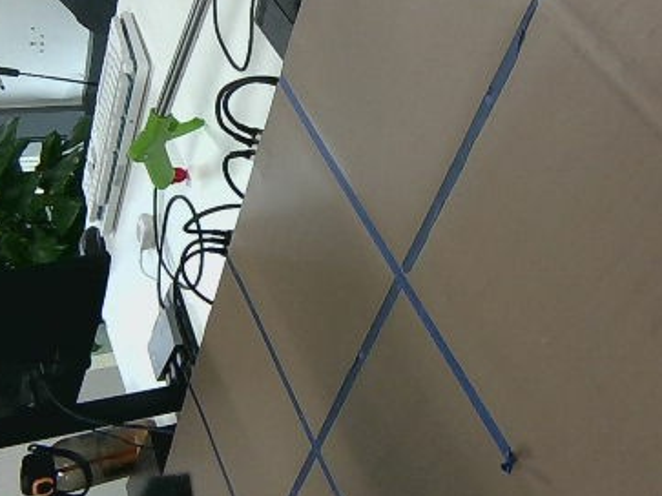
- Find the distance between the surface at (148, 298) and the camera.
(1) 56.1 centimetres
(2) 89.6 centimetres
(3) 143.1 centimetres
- 3
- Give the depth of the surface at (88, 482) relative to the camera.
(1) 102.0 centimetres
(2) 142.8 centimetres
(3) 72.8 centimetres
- 2
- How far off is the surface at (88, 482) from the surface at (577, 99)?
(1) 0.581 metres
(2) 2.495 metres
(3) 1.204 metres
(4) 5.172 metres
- 3
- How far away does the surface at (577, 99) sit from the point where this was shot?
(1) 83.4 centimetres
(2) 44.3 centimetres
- 2
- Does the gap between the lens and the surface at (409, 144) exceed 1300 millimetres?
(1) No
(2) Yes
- 1
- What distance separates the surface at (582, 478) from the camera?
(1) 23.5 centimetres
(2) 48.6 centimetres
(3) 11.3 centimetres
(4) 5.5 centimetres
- 2
